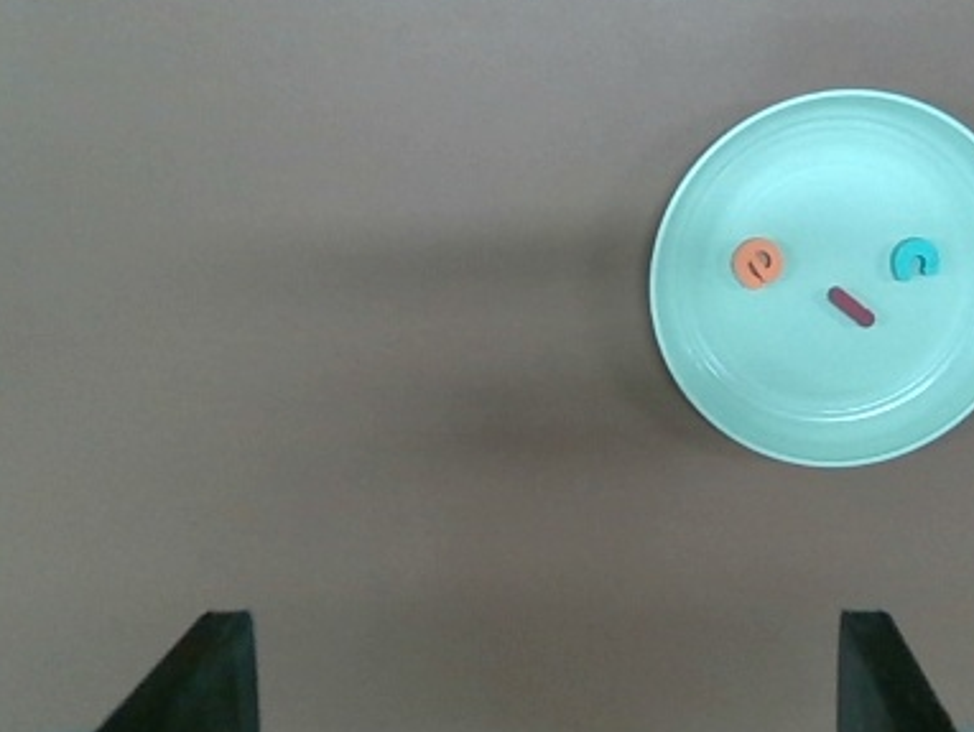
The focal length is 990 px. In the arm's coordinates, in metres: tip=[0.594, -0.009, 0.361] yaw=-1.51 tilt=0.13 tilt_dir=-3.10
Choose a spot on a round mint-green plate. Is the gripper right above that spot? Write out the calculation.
Round mint-green plate: at (840, 177)
Going straight down, the gripper lands at: (594, 225)
Gap right in the picture ~ 0.128 m
Gap up in the picture ~ 0.024 m
Picture right, in the arm's axes = (cos(yaw), sin(yaw)) = (cos(-1.51), sin(-1.51)) = (0.061, -0.998)
Picture up, in the arm's axes = (-sin(yaw), cos(yaw)) = (0.998, 0.061)
Move = gap right * picture right + gap up * picture up = 0.128 * (0.061, -0.998) + 0.024 * (0.998, 0.061) = (0.032, -0.126) m
Goal = tip + move = (0.594, -0.009) + (0.032, -0.126) = (0.626, -0.135) m
Length of the move = sqrt(0.032**2 + (-0.126)**2) = 0.130 m
Lined up (within 0.02 m)? 0.130 >= 0.02, so no
